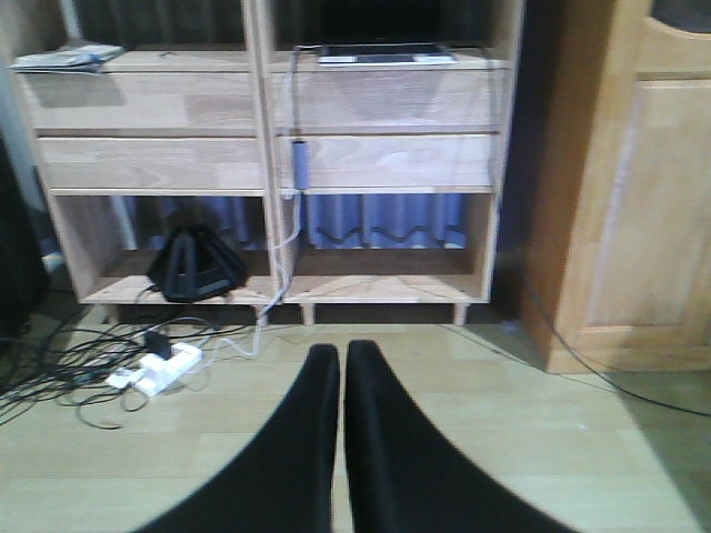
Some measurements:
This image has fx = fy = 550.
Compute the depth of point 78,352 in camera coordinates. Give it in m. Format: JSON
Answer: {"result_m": 1.51}
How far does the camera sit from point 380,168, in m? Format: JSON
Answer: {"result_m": 1.31}
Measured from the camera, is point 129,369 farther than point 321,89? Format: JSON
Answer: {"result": true}
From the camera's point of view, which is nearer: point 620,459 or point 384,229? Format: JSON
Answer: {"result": "point 620,459"}
